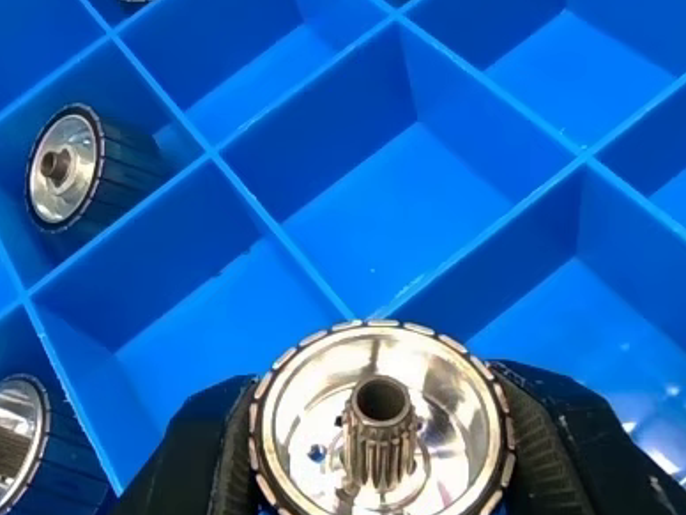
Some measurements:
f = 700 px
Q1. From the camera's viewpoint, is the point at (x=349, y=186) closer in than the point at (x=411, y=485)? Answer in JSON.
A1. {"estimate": false}

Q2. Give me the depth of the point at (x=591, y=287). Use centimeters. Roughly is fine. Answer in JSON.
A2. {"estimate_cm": 14}

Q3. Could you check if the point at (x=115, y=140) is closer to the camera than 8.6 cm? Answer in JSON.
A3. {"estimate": false}

